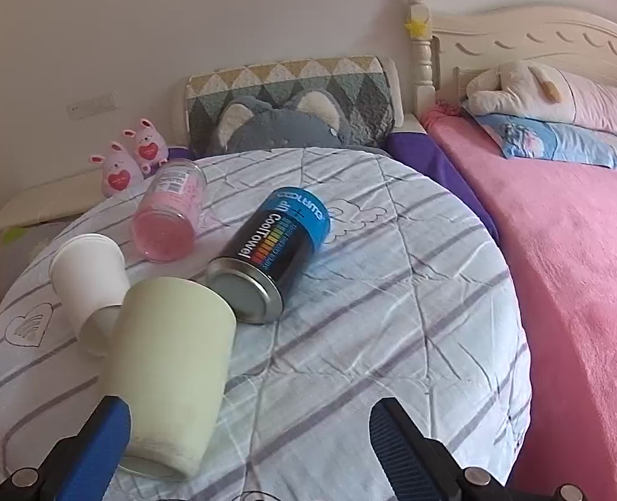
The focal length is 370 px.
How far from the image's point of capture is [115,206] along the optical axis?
1.626 feet

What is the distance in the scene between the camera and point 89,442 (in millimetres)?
72

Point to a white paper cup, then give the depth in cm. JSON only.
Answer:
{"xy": [89, 285], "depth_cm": 24.9}

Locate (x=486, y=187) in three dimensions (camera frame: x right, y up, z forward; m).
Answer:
(0.408, 0.153, 0.773)

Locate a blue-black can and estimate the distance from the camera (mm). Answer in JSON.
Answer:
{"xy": [272, 249], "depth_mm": 263}

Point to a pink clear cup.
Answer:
(170, 213)

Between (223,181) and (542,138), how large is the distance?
961 mm

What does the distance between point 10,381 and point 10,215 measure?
1.540 metres

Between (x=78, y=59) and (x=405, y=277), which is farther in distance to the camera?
(x=78, y=59)

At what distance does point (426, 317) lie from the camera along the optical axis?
0.264 meters

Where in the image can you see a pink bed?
(616,315)

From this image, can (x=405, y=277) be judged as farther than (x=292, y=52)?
No

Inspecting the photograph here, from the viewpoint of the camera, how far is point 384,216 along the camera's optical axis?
0.391 metres

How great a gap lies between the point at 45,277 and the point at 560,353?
2.287 feet

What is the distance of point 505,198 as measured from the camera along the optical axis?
72.8 centimetres

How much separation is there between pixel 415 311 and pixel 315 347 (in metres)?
0.082

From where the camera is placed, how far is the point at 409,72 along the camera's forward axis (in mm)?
1213

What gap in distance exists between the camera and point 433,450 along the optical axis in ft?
0.268

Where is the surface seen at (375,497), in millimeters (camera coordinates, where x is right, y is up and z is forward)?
(42, -130, 166)

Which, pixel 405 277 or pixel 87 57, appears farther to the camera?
pixel 87 57

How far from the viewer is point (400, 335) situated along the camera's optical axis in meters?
0.251
